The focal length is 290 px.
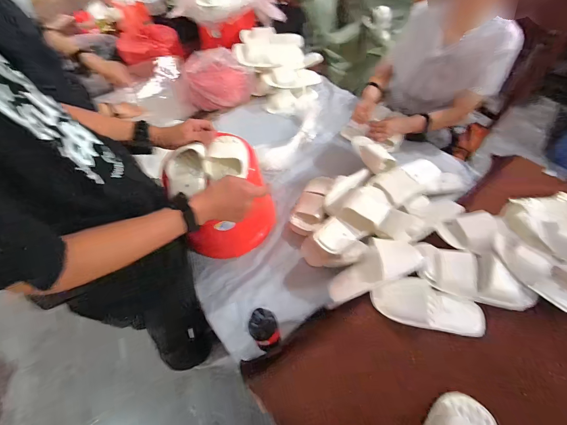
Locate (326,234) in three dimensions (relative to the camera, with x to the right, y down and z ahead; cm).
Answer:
(11.6, 6.1, 78.1)

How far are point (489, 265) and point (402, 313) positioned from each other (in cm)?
22.3

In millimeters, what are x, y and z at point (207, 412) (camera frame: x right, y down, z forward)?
(-312, 821, 1181)

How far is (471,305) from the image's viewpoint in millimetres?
633

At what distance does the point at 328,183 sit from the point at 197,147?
0.392 metres

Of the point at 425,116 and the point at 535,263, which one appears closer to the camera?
the point at 535,263

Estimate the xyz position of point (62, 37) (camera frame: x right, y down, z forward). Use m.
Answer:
(-0.833, -0.661, 1.090)

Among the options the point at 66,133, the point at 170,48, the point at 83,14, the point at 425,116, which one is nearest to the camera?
the point at 66,133

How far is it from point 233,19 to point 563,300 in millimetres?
1471

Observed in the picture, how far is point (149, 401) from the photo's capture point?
118.7 cm

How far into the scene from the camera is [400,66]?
115.3 centimetres

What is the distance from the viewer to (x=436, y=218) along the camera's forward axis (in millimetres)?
787

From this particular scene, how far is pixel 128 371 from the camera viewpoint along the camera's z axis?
122.3 centimetres

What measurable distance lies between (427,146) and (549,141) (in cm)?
188.1

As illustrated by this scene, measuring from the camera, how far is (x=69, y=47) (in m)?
1.116

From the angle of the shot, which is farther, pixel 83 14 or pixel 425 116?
pixel 83 14

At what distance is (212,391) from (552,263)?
124.8 centimetres

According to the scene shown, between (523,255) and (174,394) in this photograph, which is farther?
(174,394)

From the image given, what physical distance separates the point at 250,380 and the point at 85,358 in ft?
3.261

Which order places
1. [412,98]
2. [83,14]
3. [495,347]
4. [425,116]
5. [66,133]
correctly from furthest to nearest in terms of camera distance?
[83,14] > [412,98] > [425,116] > [495,347] > [66,133]

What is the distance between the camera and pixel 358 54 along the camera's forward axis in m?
1.677

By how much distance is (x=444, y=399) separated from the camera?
0.551 metres

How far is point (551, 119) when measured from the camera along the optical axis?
6.731 ft
